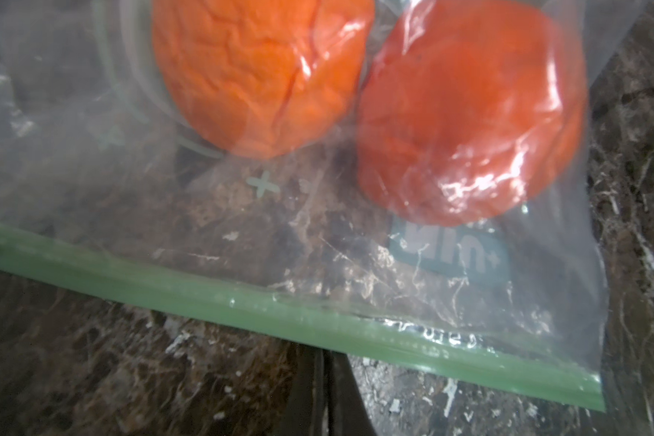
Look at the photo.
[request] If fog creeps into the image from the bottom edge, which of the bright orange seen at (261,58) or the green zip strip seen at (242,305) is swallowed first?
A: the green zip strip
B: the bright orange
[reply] A
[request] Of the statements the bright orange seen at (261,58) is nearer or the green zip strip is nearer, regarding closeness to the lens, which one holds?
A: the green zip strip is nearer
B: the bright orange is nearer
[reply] B
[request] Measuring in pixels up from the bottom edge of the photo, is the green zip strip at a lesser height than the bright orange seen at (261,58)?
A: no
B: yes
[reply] B
